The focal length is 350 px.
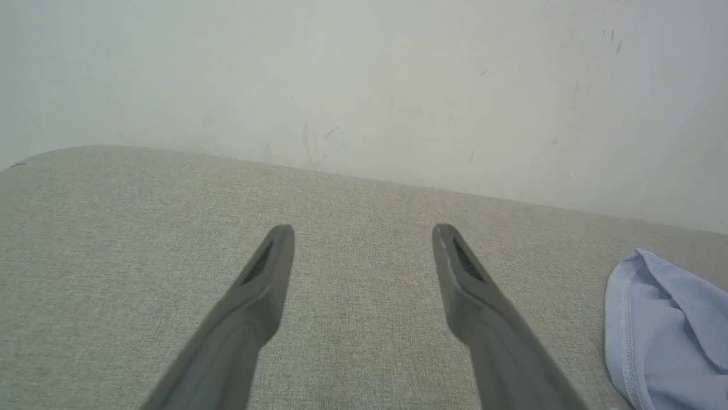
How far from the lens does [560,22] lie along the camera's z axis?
0.450m

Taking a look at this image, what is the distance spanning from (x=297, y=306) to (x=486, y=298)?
0.580 feet

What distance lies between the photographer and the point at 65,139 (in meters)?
0.547

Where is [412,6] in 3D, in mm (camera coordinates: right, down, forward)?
(62, -256, 441)

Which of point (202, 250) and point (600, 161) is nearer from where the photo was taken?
point (202, 250)

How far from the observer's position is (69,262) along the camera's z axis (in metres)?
0.241

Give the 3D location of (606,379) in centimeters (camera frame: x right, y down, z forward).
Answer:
(15.1, 11.0, 21.9)

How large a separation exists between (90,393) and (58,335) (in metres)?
0.045

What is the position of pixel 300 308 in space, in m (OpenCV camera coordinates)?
(-0.041, 0.066, 0.232)

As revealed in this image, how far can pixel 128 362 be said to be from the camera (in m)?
0.189

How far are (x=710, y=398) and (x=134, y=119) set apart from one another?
26.81 inches

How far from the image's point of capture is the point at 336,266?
270mm

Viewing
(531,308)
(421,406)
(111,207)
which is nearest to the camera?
(421,406)

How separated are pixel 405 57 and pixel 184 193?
330 millimetres

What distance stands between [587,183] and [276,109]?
1.765ft

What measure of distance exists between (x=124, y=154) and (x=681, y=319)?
53.7 cm

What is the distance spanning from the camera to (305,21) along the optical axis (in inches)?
17.79

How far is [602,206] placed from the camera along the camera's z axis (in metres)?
0.633

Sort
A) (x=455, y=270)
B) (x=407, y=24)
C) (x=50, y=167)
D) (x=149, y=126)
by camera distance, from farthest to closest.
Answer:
1. (x=149, y=126)
2. (x=407, y=24)
3. (x=50, y=167)
4. (x=455, y=270)

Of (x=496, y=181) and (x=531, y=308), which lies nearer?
(x=531, y=308)

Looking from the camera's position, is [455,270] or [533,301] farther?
[533,301]

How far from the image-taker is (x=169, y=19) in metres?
0.449

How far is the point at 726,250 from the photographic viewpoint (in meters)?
0.422
